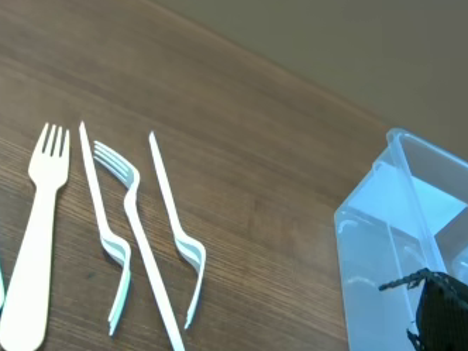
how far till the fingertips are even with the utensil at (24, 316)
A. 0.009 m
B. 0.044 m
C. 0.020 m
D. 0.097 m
D.
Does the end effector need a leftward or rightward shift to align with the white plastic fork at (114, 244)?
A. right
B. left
B.
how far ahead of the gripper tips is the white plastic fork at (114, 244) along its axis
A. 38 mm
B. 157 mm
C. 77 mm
B.
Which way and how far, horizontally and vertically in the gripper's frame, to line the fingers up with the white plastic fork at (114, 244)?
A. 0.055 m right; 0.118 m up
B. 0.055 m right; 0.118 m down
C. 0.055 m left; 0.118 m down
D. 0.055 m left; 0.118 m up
C.
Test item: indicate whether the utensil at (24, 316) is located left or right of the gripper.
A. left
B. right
A.
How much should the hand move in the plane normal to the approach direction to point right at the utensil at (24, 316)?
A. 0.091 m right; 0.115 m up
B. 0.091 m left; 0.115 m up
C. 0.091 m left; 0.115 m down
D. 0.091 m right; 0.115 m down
C.
